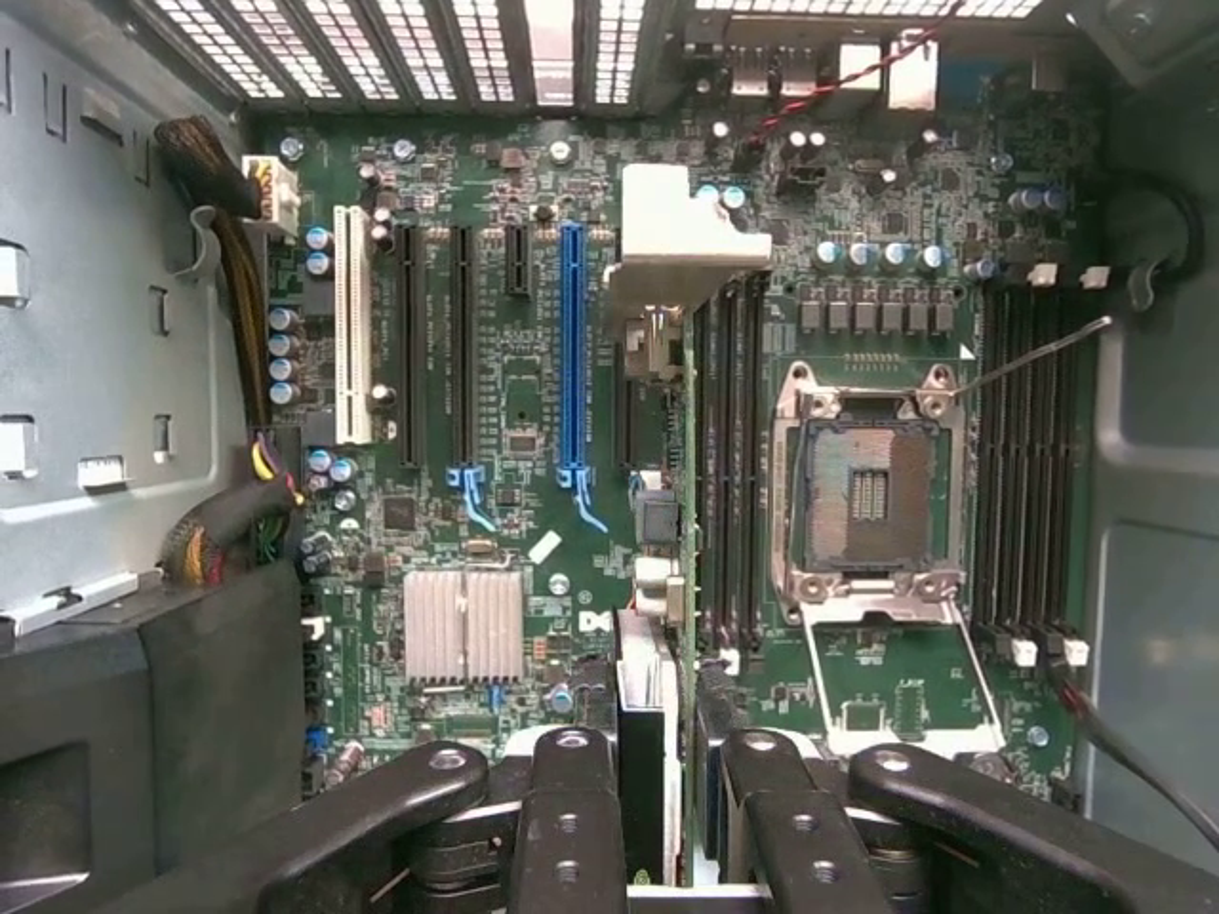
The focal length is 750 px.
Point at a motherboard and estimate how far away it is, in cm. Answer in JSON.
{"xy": [759, 471], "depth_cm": 28.9}
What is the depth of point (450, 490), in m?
0.288
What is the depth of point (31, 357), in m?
0.170
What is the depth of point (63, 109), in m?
0.181
